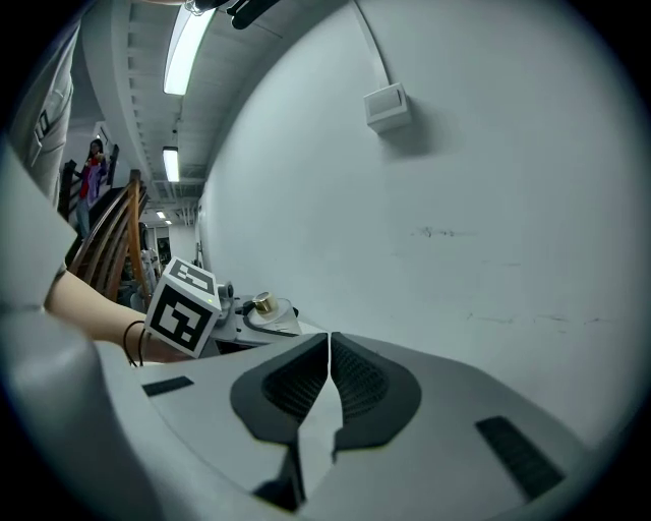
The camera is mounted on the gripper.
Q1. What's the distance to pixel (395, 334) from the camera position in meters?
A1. The distance between the lens and pixel (395, 334) is 0.318 m.

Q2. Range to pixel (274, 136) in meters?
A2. Along the camera's viewing axis, pixel (274, 136) is 0.544 m out.

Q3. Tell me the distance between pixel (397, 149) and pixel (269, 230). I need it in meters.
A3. From pixel (397, 149) to pixel (269, 230) it is 0.559 m.

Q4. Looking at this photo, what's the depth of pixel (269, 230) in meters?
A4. Pixel (269, 230) appears at a camera distance of 0.640 m.

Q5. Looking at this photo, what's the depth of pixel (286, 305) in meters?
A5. Pixel (286, 305) lies at roughly 0.207 m from the camera.

